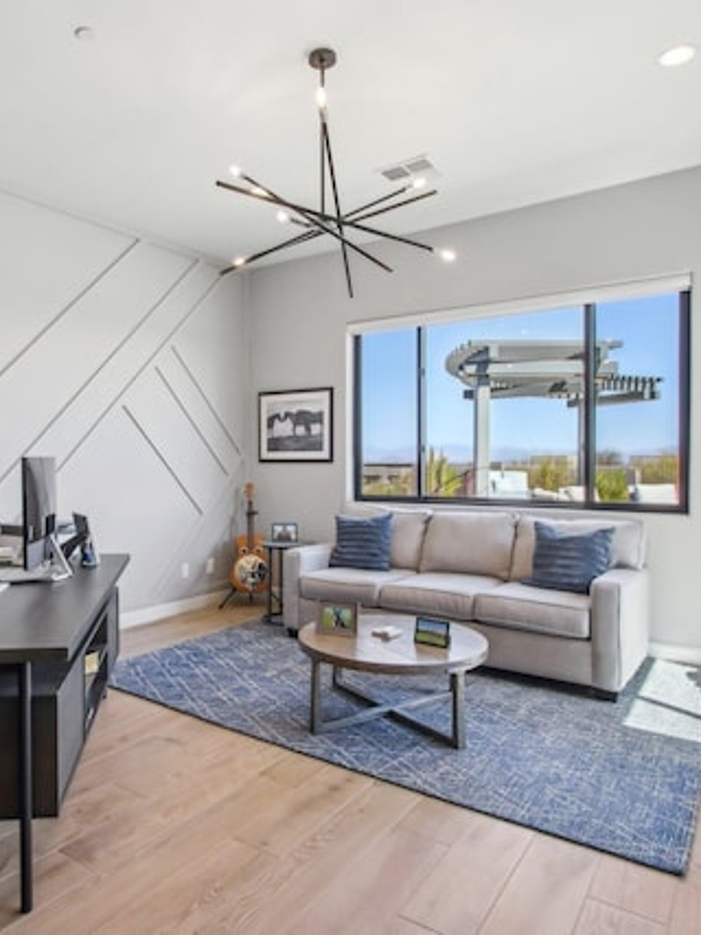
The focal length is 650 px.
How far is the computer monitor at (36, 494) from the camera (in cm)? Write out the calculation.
Endpoints: (38, 456), (40, 540)
Physical size ≈ 35.4 cm
Size in the image = √((40 − 38)² + (540 − 456)²) = 84 px
Depth = focal length × physical size ÷ size in the image = 650 × 35.4 ÷ 84 = 273.9 cm
